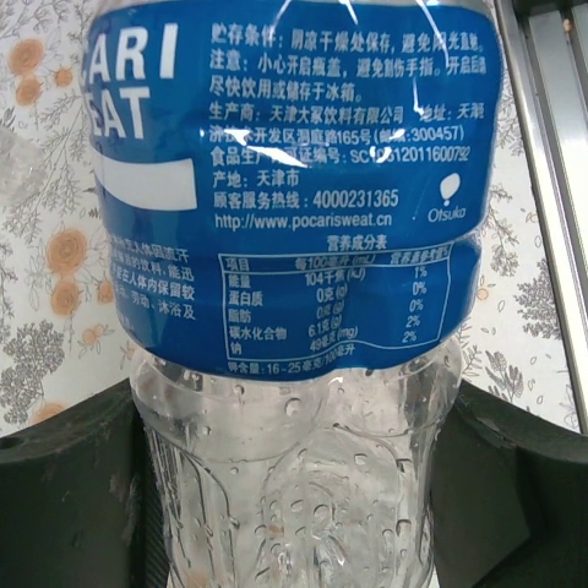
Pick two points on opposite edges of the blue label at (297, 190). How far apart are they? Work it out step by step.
Physical size ≈ 5.3 cm
Opposite edges: (97, 187), (485, 194)
Apparent size = √((485 − 97)² + (194 − 187)²) = 388 px
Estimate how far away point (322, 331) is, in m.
0.065
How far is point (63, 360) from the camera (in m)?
0.388
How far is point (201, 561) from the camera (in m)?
0.092
